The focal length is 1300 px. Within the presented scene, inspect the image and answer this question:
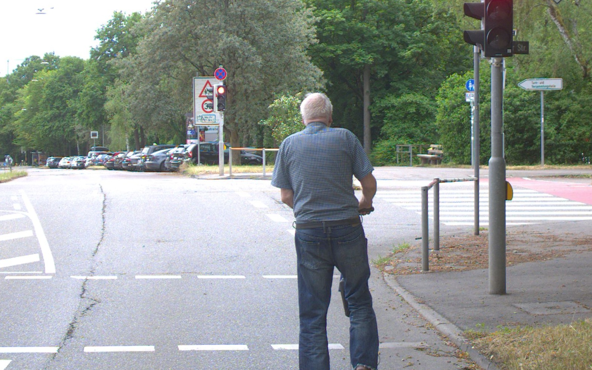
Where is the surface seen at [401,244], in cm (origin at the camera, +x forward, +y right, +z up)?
(1869, 152, -85)

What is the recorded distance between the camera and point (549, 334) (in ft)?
31.7

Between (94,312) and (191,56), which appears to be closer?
(94,312)

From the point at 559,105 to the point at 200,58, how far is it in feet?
57.1

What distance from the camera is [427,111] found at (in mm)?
60882

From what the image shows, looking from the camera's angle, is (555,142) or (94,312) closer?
(94,312)

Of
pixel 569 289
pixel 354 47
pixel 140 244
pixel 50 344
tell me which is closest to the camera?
pixel 50 344

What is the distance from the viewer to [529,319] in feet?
35.5

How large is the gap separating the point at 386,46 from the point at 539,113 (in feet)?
60.5

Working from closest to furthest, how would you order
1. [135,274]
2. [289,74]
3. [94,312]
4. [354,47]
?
[94,312], [135,274], [289,74], [354,47]

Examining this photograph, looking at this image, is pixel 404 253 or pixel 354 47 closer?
pixel 404 253

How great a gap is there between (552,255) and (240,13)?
36.0 metres

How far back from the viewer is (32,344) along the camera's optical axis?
9799 millimetres

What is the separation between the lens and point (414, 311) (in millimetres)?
11853

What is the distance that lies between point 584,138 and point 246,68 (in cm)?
1418

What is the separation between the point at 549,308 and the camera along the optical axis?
449 inches

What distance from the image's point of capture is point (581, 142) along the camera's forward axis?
1715 inches

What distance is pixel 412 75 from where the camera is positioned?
64030 millimetres

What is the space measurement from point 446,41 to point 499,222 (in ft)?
135

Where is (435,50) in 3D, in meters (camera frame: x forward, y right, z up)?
(61.83, 6.66, 6.35)

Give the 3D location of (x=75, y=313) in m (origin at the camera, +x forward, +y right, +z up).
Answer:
(11.61, -1.98, -1.14)

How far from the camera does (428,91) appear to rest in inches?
2435

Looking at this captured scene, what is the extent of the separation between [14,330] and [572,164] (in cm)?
3488
